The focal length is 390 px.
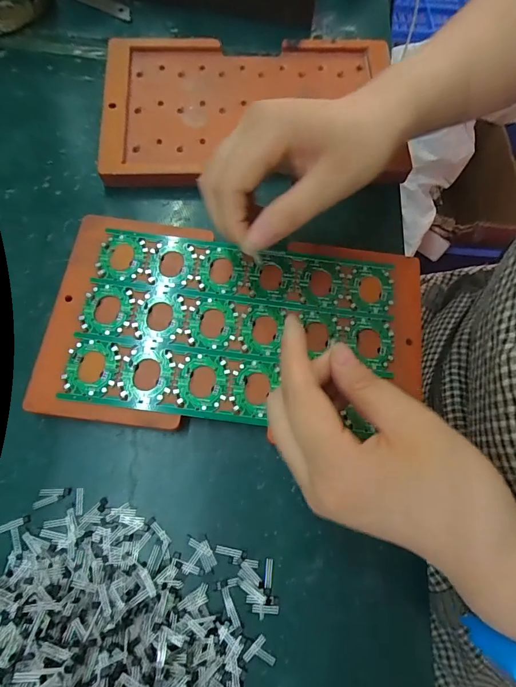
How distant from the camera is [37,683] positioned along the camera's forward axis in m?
0.179

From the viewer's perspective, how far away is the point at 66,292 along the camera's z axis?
0.258 metres

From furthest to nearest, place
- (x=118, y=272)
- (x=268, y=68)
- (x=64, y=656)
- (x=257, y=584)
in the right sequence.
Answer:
1. (x=268, y=68)
2. (x=118, y=272)
3. (x=257, y=584)
4. (x=64, y=656)

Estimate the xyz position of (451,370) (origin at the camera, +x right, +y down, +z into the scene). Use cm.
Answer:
(15.1, 2.1, 30.4)

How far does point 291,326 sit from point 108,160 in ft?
0.684

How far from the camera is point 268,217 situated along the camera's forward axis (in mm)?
207

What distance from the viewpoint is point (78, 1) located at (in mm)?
358

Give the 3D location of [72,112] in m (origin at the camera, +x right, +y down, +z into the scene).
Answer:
(-0.152, -0.190, 0.319)

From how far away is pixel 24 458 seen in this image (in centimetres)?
23.5

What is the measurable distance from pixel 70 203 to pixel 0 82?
0.134 m

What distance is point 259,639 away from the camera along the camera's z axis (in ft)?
0.692

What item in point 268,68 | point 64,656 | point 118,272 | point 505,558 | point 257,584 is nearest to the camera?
point 505,558

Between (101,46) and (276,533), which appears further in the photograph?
(101,46)

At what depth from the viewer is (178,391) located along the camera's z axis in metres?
0.237

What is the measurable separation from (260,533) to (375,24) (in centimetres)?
49.3

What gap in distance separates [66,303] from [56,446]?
91mm

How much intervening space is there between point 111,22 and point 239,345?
336 millimetres

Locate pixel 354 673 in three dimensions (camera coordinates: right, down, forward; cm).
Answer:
(5.2, 17.8, 20.9)

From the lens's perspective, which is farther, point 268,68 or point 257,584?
point 268,68

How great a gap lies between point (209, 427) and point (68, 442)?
8.6 centimetres

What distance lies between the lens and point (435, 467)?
155mm

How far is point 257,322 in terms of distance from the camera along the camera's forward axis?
25.5 cm
